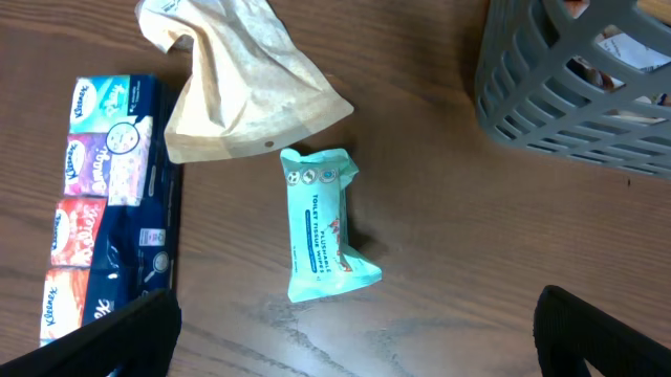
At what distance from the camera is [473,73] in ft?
1.04

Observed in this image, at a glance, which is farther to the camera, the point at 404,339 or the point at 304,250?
the point at 404,339

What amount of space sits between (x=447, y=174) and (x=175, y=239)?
0.26 meters

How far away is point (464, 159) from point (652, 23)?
205mm

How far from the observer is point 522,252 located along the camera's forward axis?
0.29 meters

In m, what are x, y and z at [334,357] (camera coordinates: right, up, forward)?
(-0.002, -0.147, 0.295)

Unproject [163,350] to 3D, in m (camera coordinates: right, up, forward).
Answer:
(-0.045, -0.042, 0.088)

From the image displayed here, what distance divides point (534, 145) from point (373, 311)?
19.1 cm

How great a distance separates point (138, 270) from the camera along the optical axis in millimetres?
273

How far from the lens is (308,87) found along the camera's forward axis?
32.0 cm

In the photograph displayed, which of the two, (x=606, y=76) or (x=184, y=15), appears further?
(x=184, y=15)

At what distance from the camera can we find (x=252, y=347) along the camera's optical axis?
0.987ft

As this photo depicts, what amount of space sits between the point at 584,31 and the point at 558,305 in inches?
4.14

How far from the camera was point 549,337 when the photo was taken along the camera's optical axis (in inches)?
3.34

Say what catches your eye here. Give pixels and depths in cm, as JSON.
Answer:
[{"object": "toilet wipes packet", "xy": [322, 225], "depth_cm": 26.0}]

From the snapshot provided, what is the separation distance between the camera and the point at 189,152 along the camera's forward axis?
26.0cm

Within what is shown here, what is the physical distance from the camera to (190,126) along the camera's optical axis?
279 mm

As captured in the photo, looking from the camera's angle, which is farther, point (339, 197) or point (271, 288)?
point (271, 288)
